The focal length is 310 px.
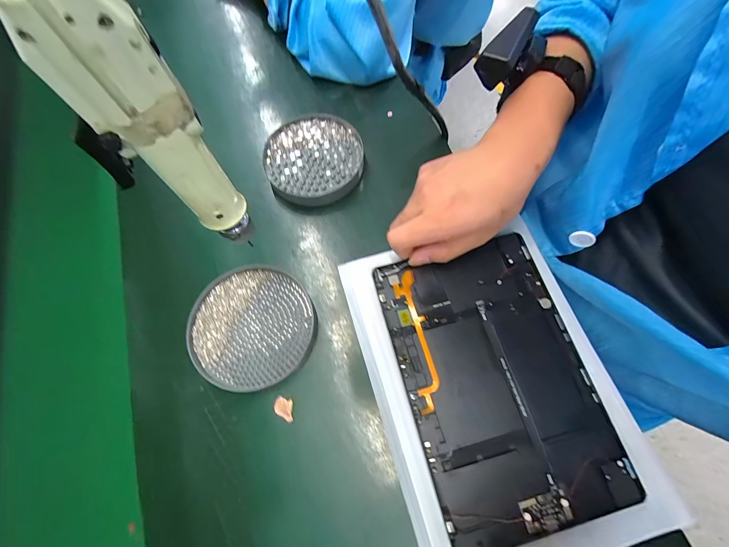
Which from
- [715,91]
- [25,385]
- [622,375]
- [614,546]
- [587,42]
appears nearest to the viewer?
[715,91]

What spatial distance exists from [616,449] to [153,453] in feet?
1.26

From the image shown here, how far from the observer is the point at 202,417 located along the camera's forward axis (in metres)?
0.28

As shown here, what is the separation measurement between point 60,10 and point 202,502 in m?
0.32

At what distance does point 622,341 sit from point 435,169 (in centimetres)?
23.7

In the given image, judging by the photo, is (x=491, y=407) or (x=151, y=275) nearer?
(x=491, y=407)

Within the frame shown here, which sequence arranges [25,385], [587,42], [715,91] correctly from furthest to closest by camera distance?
1. [25,385]
2. [587,42]
3. [715,91]

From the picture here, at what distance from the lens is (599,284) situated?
0.28 meters

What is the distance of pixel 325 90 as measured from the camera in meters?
0.43

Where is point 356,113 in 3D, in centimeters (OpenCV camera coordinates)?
(-1.0, -20.8, 40.4)

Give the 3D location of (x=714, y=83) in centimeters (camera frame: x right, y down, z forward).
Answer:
(18.9, -10.3, 16.8)

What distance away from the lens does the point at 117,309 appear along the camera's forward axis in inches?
15.06

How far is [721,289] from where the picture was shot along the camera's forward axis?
0.749ft

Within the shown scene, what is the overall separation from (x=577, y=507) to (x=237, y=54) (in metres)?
0.64

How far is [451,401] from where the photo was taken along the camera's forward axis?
264 mm

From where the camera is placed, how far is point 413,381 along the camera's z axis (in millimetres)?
270

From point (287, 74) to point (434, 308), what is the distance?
393mm

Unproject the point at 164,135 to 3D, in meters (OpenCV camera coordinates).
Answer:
(-0.100, -0.069, 0.155)

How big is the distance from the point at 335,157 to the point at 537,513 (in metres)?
0.38

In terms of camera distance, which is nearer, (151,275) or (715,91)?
(715,91)

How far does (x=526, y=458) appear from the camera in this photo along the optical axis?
250 mm

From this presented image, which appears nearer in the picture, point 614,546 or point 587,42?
point 614,546

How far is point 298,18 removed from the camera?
0.39 m
